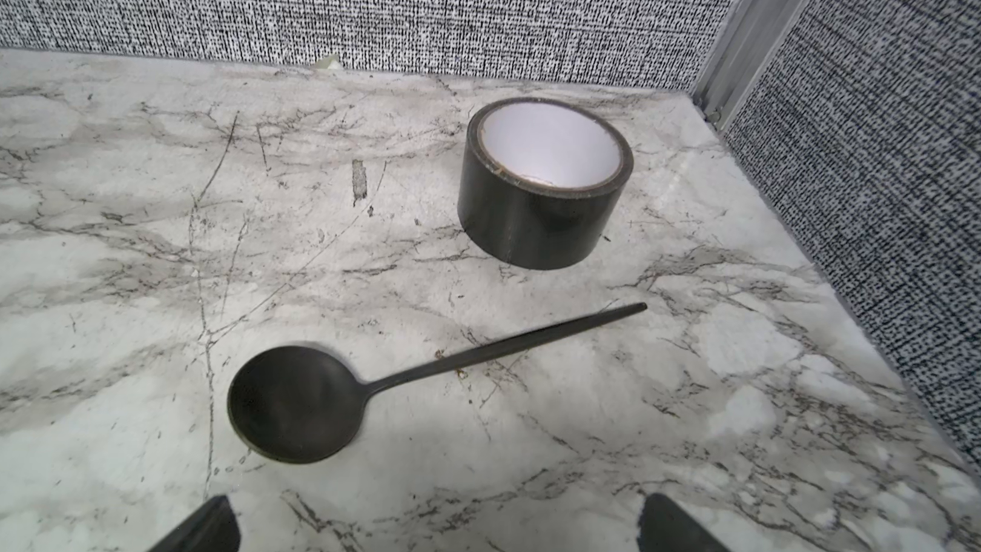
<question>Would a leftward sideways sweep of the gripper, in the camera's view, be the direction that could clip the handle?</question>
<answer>no</answer>
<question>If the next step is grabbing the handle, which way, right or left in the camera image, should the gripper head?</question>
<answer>right</answer>
